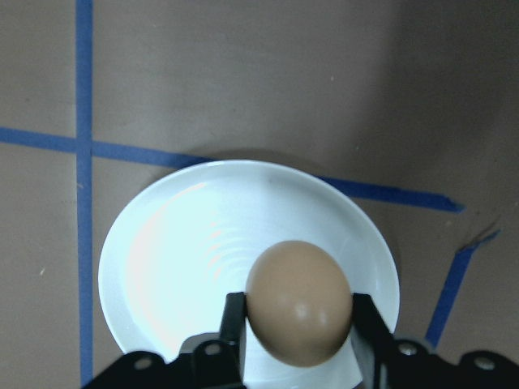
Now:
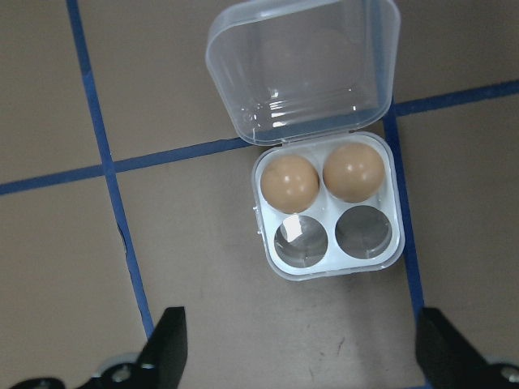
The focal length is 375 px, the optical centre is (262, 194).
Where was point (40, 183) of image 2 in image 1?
out of view
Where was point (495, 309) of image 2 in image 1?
[185, 46]
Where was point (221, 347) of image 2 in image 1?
out of view
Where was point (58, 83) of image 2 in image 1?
out of view
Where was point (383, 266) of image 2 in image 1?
out of view
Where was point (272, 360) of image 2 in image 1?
out of view
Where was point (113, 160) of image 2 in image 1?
out of view
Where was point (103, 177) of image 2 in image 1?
out of view
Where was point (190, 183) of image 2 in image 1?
out of view
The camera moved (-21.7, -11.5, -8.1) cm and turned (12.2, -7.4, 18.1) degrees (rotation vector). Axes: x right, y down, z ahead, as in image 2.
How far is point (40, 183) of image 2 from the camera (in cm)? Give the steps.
Same point in image 1: out of view, so can't triangulate
Depth ≈ 33.8 cm
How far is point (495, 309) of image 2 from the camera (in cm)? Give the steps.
Same point in image 1: (185, 46)
Lens distortion: small
With the camera's turn undone = (185, 46) rotated by (-12.2, 7.4, -18.1) degrees = (210, 155)
Shift in x = 210 − 495 = -285 px
Pixels from centre = 210 − 262 = -52 px
Depth = (focal length × move right − pixels from centre × move ahead) / shift = (375 × (-21.7) − (-52) × (-8.1)) / (-285) = (-8137.5 − 421.2) / (-285) = -8558.7 / (-285) = 30.0 cm
